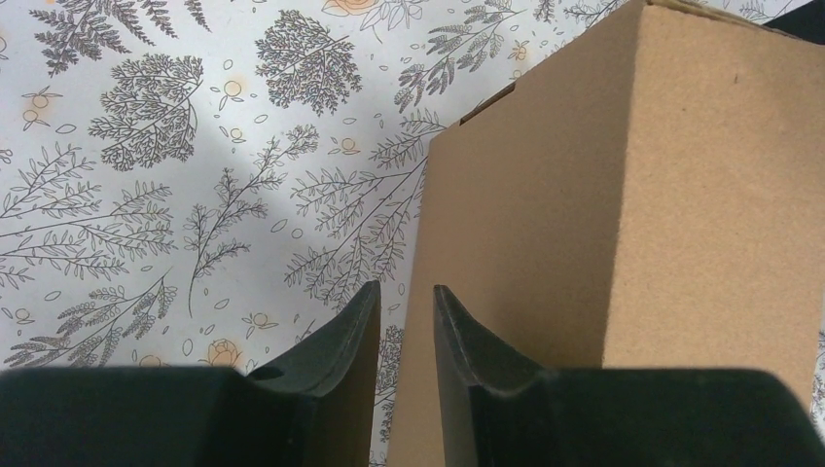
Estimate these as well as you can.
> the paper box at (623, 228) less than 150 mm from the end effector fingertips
Yes.
